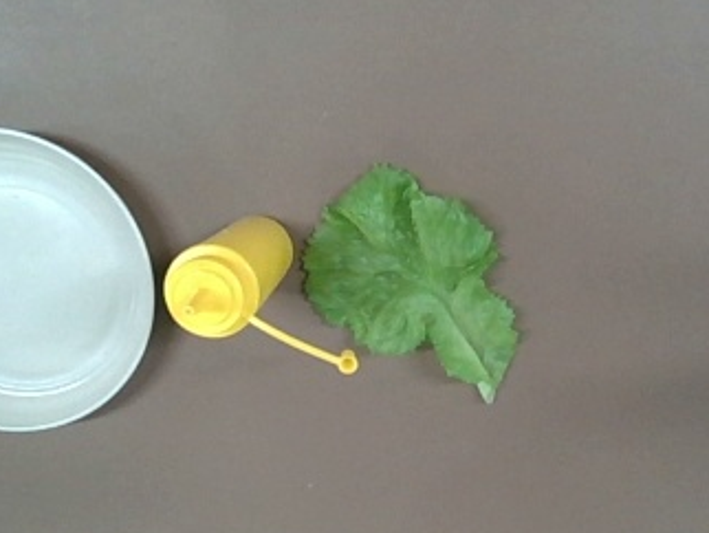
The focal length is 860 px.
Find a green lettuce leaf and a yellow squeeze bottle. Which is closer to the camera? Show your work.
Green lettuce leaf: pixel (397, 256), depth ~ 54.6 cm
Yellow squeeze bottle: pixel (221, 280), depth ~ 41.1 cm
Comparison: 41.1 < 54.6
Closer: yellow squeeze bottle
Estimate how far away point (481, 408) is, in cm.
58.5
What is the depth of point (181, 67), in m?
0.53
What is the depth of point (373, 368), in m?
0.58
